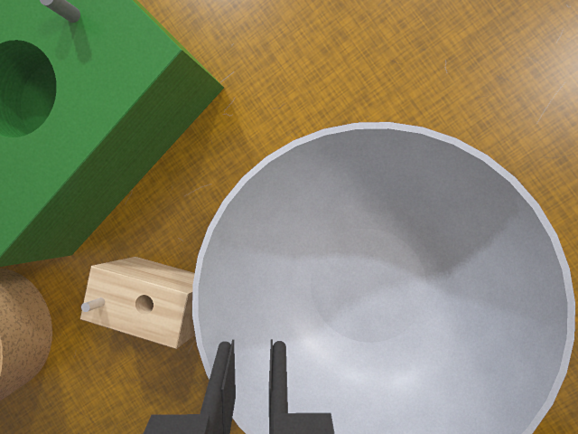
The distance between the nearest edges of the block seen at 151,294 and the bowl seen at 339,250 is 14 millimetres.
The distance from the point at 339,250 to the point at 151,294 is 114 millimetres.
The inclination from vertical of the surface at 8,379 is 5°.
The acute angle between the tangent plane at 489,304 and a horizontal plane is 49°.
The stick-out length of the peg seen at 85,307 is 14 millimetres.
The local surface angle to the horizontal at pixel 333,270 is 0°.
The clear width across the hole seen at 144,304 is 11 millimetres.
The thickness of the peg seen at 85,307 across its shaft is 5 millimetres.
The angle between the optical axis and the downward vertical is 10°.
